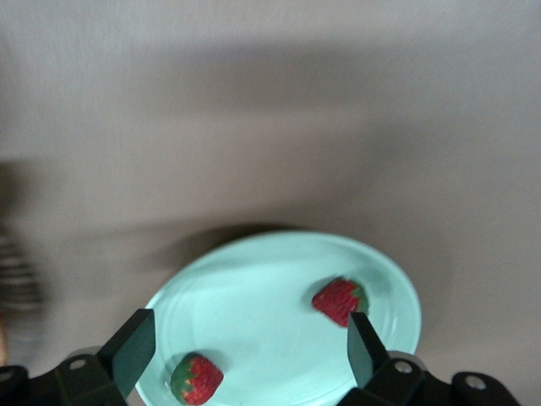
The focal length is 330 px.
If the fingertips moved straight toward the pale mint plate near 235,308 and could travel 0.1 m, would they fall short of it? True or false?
False
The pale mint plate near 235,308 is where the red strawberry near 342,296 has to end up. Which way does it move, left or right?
left
